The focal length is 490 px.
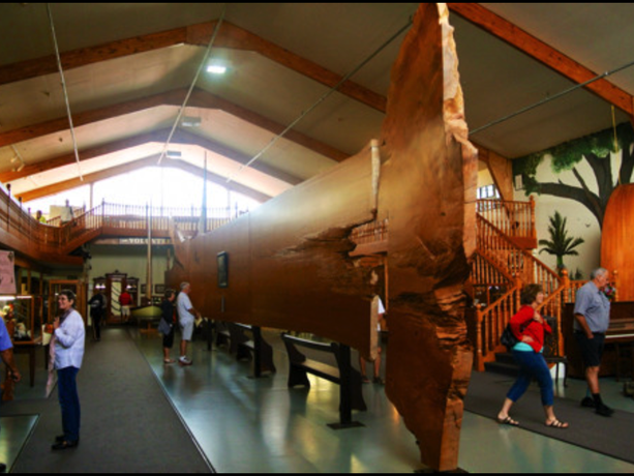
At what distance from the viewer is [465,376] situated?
2406mm

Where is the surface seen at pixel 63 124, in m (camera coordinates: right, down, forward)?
(-6.52, -2.91, 12.53)

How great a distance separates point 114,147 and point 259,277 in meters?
15.1

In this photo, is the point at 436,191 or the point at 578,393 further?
the point at 578,393

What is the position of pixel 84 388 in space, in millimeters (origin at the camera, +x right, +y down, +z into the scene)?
(-2982, 1928, 6248)

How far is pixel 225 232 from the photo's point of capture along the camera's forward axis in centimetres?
609

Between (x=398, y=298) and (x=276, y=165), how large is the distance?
16012mm

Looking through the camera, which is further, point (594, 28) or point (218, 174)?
point (218, 174)

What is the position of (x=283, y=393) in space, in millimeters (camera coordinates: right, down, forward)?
(-400, 1878, 5927)

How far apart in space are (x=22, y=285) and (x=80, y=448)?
518 inches

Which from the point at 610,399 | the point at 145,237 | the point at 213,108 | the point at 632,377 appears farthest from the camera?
the point at 145,237

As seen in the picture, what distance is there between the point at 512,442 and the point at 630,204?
703 centimetres

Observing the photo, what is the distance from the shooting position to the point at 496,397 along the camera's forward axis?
5.80 meters

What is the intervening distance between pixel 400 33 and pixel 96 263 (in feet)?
51.6

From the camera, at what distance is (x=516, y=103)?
34.4 feet

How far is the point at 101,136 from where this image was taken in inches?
642

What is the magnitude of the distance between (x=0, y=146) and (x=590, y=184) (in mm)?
13590

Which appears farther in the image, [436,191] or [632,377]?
[632,377]

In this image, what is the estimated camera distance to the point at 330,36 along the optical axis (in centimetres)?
1024

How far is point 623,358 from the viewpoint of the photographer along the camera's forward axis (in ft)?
24.0

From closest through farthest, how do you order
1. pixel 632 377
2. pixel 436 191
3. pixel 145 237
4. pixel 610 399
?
pixel 436 191
pixel 610 399
pixel 632 377
pixel 145 237

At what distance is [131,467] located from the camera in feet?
11.1

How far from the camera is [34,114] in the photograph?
460 inches
